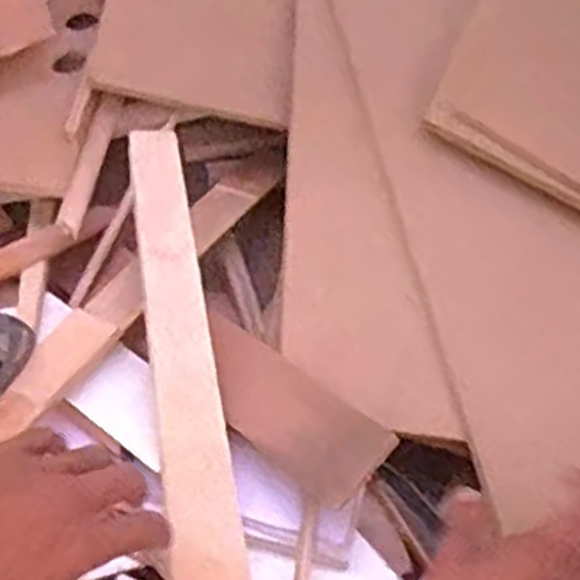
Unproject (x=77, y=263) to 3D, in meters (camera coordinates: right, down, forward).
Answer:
(-0.179, -0.022, 0.727)

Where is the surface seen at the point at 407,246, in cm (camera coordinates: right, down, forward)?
(8.9, -3.3, 68.1)

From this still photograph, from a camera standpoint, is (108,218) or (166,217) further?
(108,218)

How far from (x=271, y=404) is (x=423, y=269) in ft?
0.571

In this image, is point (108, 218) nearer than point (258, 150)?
Yes

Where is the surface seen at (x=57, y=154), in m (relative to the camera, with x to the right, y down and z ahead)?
(-0.189, -0.110, 0.699)

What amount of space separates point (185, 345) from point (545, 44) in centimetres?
44.1

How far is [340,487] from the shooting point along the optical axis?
54.6 centimetres

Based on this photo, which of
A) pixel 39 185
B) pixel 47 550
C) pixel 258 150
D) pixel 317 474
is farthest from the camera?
pixel 258 150

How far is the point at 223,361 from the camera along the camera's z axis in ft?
1.949

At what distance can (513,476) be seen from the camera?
618 mm

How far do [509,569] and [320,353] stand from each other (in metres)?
0.198

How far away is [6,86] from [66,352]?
0.266 meters

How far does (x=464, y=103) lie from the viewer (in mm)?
735

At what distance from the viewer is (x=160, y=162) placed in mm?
636

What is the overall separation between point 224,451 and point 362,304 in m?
0.156

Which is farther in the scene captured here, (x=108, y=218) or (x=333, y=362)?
(x=108, y=218)

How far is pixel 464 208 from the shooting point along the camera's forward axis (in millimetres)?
705

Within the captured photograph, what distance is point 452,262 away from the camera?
0.685 m

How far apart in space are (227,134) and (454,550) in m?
0.450

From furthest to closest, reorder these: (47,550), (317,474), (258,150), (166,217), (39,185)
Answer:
(258,150) → (39,185) → (166,217) → (317,474) → (47,550)

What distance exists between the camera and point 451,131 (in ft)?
2.371

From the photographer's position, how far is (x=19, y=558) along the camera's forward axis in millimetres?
383
